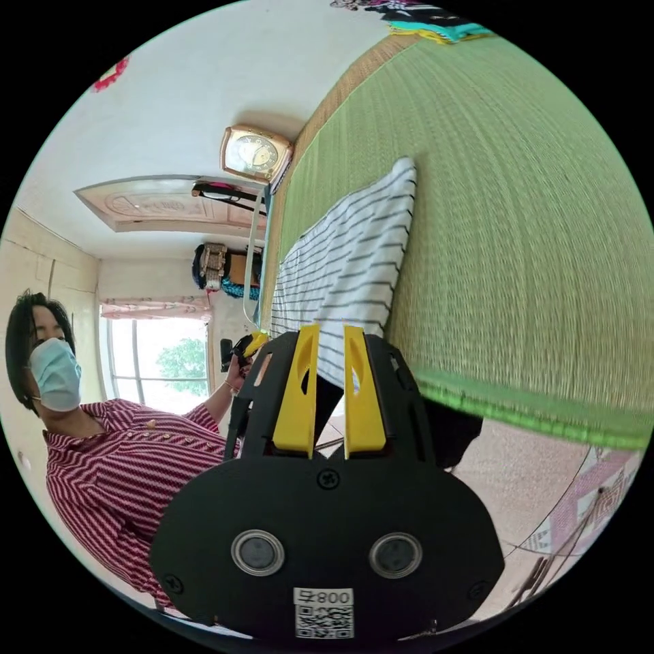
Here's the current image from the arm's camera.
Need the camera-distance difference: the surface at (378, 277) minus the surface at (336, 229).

-10.7cm.

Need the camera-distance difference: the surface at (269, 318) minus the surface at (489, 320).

63.2cm.

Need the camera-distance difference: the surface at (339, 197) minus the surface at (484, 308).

20.8cm.

